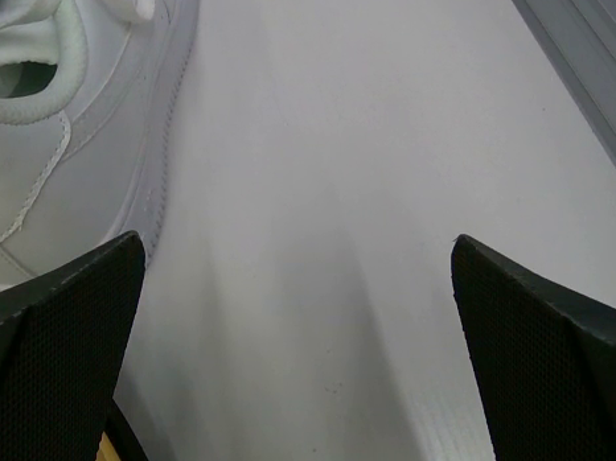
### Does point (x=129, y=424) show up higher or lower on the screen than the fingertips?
lower

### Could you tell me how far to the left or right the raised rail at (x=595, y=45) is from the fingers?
7.1 inches to the right

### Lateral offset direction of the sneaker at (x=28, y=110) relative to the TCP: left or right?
left

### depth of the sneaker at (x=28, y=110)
about 5.8 inches

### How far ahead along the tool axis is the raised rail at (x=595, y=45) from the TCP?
about 7.5 inches

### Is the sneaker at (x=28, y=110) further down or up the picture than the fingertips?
up

